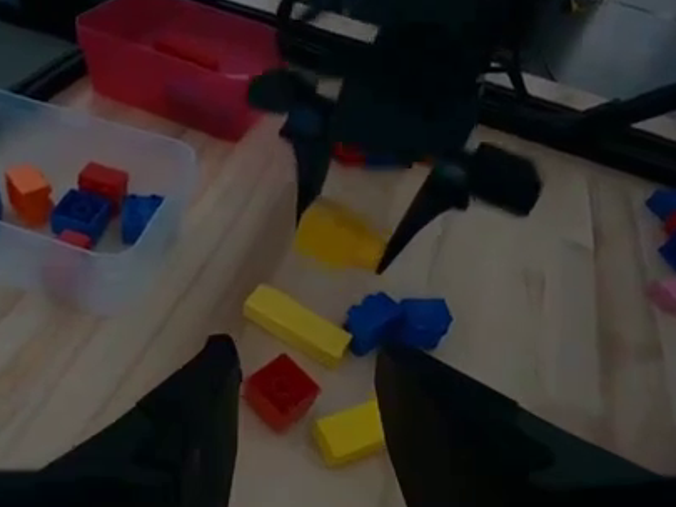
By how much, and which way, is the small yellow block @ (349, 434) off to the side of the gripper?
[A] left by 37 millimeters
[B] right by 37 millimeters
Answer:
[B]
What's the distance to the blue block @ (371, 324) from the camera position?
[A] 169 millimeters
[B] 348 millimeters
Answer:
[B]
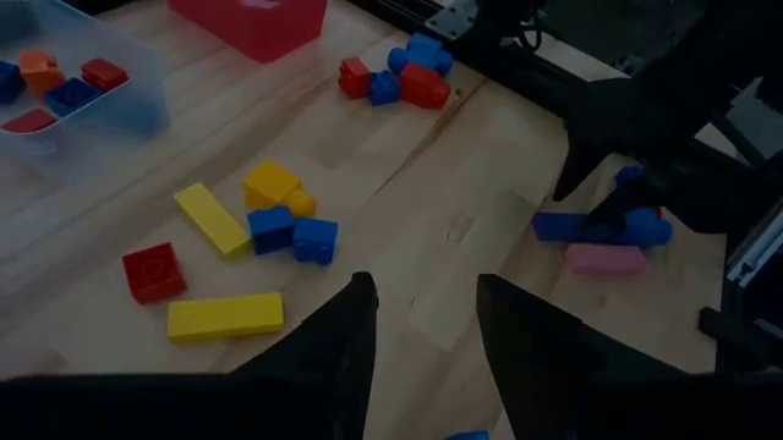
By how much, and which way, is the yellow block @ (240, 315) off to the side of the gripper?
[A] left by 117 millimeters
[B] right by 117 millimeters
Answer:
[A]
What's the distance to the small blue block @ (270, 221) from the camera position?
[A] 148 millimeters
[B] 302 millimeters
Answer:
[B]
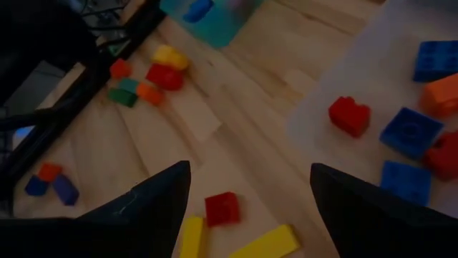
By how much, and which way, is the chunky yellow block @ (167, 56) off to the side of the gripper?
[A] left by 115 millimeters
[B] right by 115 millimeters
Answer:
[A]
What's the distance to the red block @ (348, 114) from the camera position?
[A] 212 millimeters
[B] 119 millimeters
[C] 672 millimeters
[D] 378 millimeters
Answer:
[A]
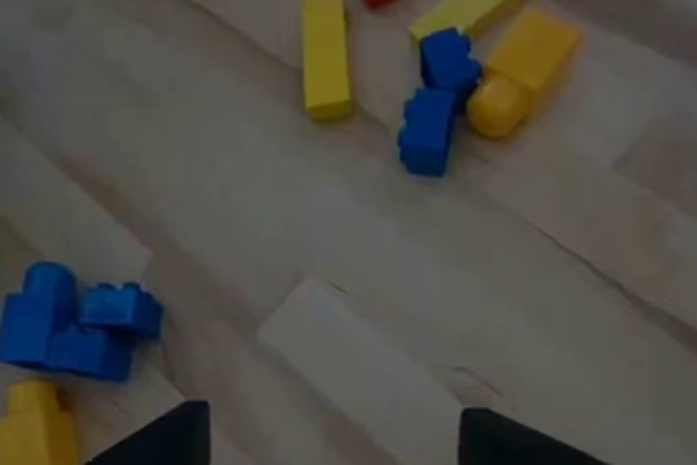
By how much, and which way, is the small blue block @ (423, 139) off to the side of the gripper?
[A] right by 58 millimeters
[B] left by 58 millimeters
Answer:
[A]
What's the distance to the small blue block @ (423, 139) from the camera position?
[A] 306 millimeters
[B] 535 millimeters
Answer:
[A]
